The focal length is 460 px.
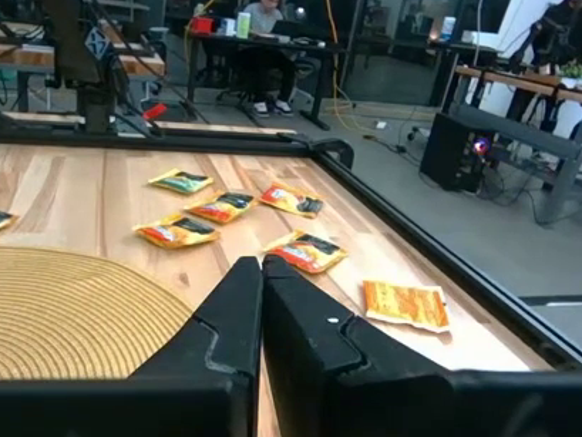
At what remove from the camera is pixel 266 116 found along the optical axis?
4.623m

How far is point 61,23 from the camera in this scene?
0.558 meters

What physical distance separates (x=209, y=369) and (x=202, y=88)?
4.866 meters

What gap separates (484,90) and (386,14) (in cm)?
163.8

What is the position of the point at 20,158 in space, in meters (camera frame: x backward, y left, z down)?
(-0.595, 0.376, -0.083)

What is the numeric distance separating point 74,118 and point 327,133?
151.59 inches

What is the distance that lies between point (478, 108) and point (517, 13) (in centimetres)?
88.1

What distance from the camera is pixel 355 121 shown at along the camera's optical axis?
500.3 centimetres

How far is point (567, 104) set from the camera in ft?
11.275

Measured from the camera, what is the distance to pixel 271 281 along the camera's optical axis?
0.092 metres

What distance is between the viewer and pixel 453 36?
13.750ft

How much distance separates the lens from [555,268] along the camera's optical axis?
2698 millimetres

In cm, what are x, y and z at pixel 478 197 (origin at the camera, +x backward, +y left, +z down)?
(-355.6, -133.3, -15.7)

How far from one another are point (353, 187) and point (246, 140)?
0.749ft

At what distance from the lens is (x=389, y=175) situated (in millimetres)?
3678

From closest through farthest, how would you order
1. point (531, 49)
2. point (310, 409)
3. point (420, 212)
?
point (310, 409) < point (420, 212) < point (531, 49)

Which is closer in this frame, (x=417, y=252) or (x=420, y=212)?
(x=417, y=252)

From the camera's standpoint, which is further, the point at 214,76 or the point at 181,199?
the point at 214,76

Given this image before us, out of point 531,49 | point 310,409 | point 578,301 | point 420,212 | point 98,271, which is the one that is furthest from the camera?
point 531,49

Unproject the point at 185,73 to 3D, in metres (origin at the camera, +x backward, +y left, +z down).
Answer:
(-4.481, 1.051, -1.447)

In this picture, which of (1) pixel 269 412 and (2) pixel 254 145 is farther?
(2) pixel 254 145

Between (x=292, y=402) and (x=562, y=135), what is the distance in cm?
388.5

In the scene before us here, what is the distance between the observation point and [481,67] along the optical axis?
3573 mm
